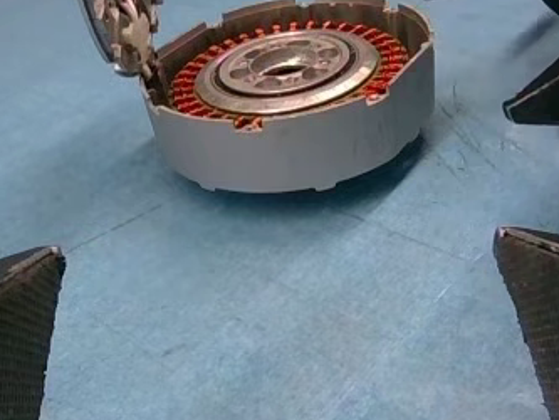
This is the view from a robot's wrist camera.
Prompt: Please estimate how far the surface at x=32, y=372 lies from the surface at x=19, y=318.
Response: Roughly 0.010m

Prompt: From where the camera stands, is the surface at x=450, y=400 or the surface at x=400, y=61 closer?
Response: The surface at x=450, y=400

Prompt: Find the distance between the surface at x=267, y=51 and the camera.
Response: Roughly 0.222m

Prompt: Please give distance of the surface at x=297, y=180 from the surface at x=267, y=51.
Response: Roughly 0.058m

